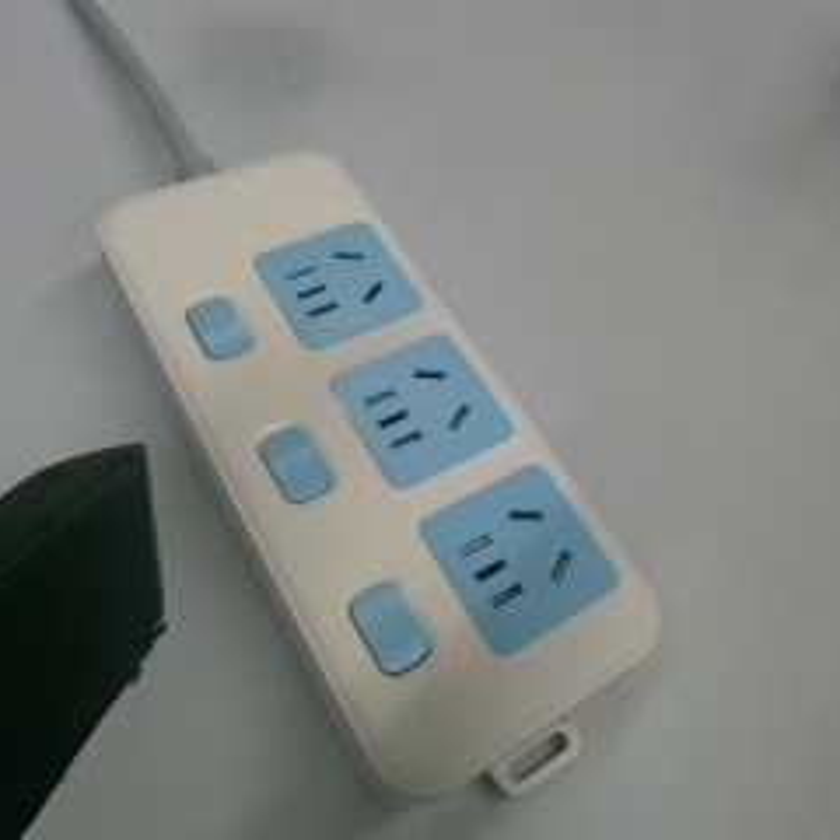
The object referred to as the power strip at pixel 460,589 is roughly 0.17 m long.
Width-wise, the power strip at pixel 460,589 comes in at 0.07 m.
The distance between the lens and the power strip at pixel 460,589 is 0.16 m.
